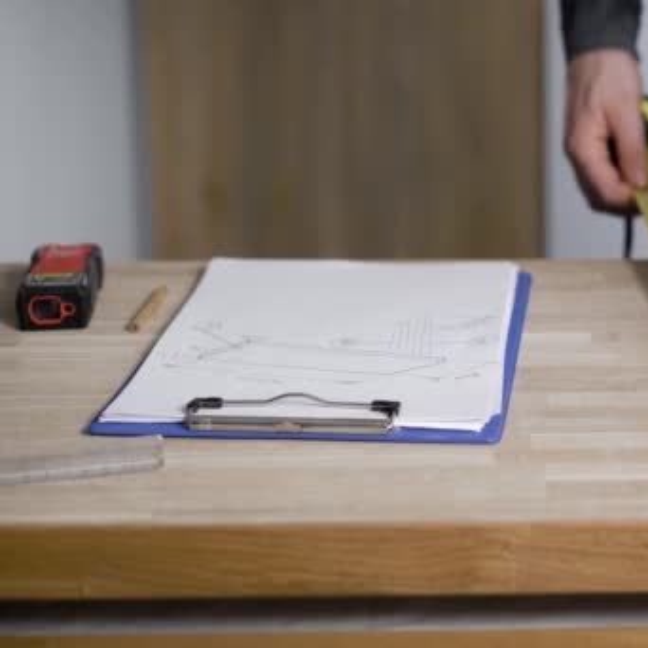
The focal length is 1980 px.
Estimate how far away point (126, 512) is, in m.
1.027
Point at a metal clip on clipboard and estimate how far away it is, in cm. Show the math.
Position in the image: (315, 425)
Opposite edges: (184, 414), (395, 417)
Size in pixels = sqrt((395 - 184)**2 + (417 - 414)**2) = 211 px
Actual size ~ 11.9 cm
Distance from the camera = focal length * actual size / size in pixels = 1980 * 11.9 / 211 = 111.7 cm
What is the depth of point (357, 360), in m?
1.214
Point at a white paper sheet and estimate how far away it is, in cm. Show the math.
Position in the image: (336, 340)
Opposite edges: (146, 359), (506, 328)
Size in pixels = sqrt((506 - 146)**2 + (359 - 328)**2) = 361 px
Actual size ~ 22.8 cm
Distance from the camera = focal length * actual size / size in pixels = 1980 * 22.8 / 361 = 125.1 cm
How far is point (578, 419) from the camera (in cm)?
114.8
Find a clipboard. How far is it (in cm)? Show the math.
Position in the image: (334, 425)
Opposite edges: (88, 432), (512, 379)
Size in pixels = sqrt((512 - 88)**2 + (432 - 379)**2) = 427 px
Actual size ~ 24.1 cm
Distance from the camera = focal length * actual size / size in pixels = 1980 * 24.1 / 427 = 111.8 cm
